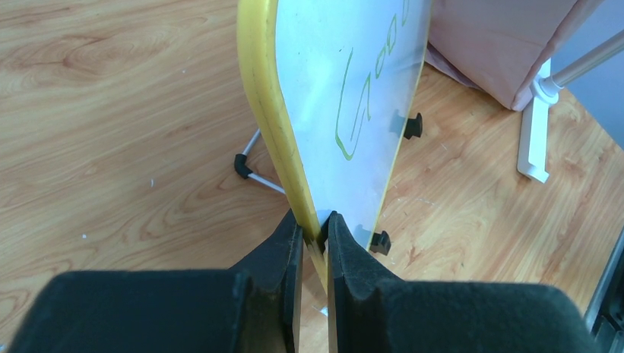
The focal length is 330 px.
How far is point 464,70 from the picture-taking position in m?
0.46

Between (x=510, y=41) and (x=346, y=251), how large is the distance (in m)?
0.39

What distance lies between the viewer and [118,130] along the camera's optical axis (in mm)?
290

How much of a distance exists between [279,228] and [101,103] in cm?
26.4

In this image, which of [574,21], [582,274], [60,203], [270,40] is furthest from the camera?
[582,274]

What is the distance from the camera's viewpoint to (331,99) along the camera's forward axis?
11.3 centimetres

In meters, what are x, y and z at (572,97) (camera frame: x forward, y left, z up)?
(0.594, -0.482, 0.146)

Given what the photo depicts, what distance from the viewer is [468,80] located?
1.596 ft

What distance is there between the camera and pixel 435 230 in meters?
0.37

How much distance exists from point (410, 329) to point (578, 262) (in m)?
0.54

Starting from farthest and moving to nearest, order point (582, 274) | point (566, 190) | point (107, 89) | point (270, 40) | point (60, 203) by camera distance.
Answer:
point (566, 190) > point (582, 274) > point (107, 89) > point (60, 203) > point (270, 40)

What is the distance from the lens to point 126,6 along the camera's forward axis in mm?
340

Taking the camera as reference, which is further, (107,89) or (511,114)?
(511,114)

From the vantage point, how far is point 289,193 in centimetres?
10.6

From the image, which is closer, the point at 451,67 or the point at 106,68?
the point at 106,68

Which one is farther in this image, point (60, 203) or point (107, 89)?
point (107, 89)

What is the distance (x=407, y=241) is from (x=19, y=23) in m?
0.42

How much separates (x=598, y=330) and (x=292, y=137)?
19.86 inches

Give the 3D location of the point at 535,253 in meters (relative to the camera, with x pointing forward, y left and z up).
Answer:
(0.409, -0.285, -0.098)

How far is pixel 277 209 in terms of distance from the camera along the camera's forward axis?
313 millimetres

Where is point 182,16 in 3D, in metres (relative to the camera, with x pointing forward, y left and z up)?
(0.360, 0.142, 0.176)

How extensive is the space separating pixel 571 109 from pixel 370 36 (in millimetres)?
618

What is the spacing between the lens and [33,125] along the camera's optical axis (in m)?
0.27
